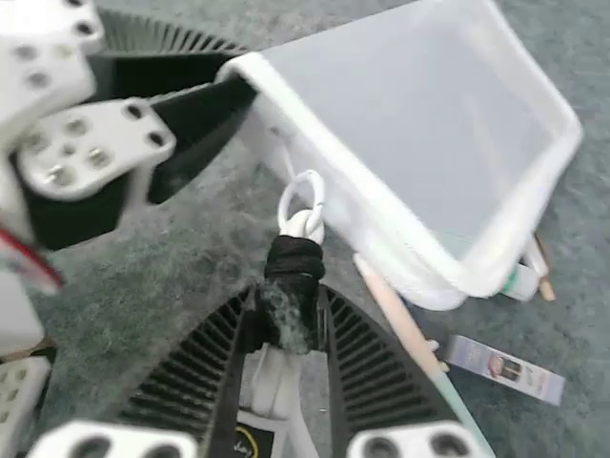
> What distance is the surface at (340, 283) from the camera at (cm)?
Estimated at 25.4 cm.
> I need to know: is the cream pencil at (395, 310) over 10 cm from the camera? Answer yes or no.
yes
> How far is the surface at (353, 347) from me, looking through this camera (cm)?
Maybe 10.4 cm.
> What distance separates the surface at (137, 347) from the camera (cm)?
The camera is 24.0 cm from the surface at (137, 347).
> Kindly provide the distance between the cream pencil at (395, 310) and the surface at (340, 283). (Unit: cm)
I'd say 3.5 cm.
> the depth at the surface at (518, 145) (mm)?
Looks like 281 mm.
